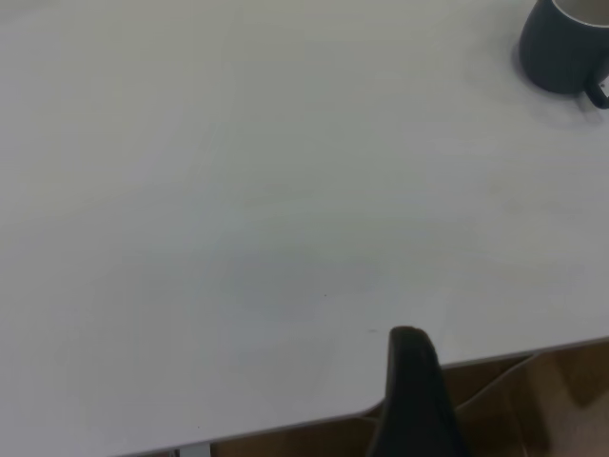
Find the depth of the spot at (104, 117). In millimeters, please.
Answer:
567 millimeters.
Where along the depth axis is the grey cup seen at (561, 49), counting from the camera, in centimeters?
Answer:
52.9 centimeters.
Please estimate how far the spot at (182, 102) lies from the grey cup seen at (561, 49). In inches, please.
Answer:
14.0 inches.
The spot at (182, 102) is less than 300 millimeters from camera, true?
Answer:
Nope.
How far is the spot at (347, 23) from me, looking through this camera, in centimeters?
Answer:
61.8 centimeters.
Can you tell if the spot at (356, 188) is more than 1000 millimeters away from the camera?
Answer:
Nope.
